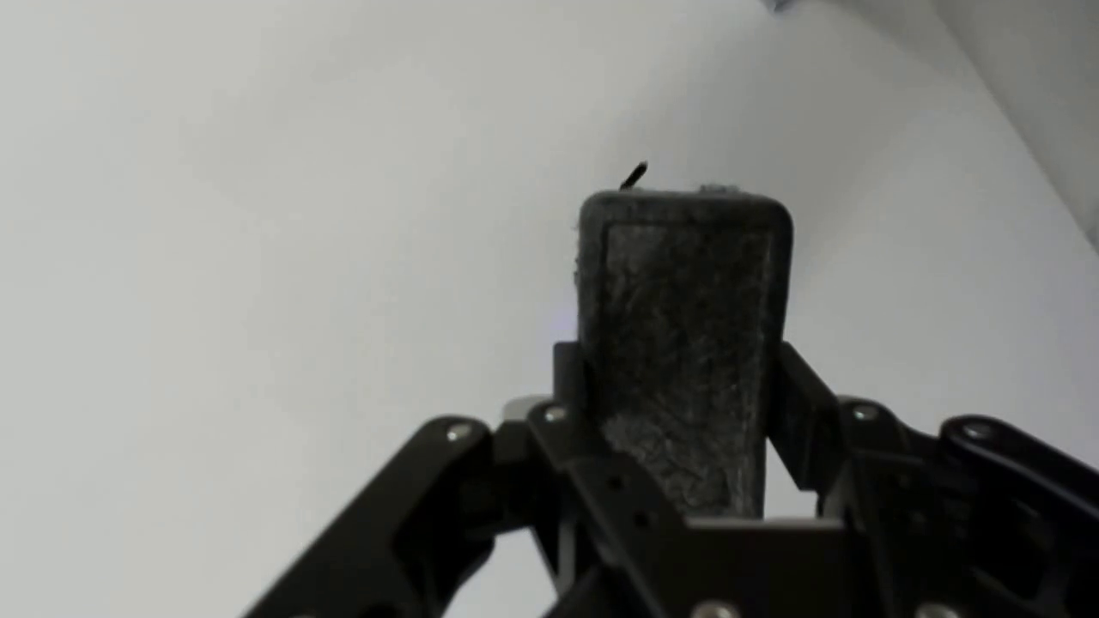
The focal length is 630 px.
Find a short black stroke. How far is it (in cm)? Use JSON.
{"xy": [634, 175], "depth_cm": 32.0}
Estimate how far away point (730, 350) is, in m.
0.151
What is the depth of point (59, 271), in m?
0.285
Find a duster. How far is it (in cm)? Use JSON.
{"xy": [687, 283], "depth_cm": 14.9}
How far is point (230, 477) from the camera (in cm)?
28.6
